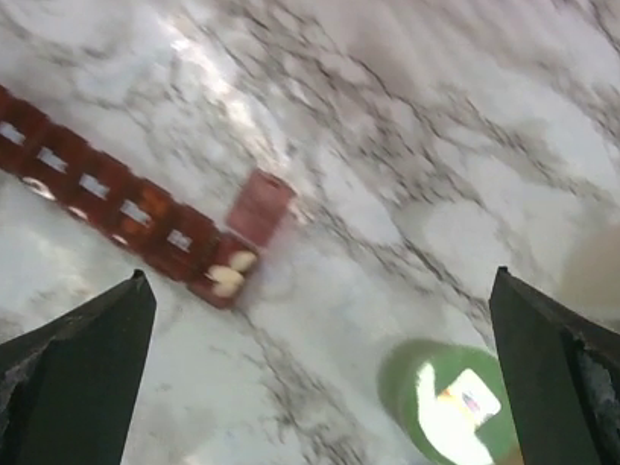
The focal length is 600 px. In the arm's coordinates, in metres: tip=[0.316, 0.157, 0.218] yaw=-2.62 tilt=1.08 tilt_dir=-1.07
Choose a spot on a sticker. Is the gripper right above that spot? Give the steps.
Sticker: at (467, 394)
Going straight down, the gripper lands at: (318, 324)
Offset right in the image ~ 0.061 m
Offset up in the image ~ -0.033 m
Image right, in the arm's axes = (cos(yaw), sin(yaw)) = (cos(-2.62), sin(-2.62)) = (-0.867, -0.498)
Image up, in the arm's axes = (-sin(yaw), cos(yaw)) = (0.498, -0.867)
Move = offset right * image right + offset up * image up = 0.061 * (-0.867, -0.498) + (-0.033) * (0.498, -0.867) = (-0.069, -0.002) m
New position = tip + move = (0.316, 0.157) + (-0.069, -0.002) = (0.247, 0.155) m
Length of the move = sqrt((-0.069)**2 + (-0.002)**2) = 0.069 m
Lined up (within 0.02 m)? 0.069 >= 0.02, so no
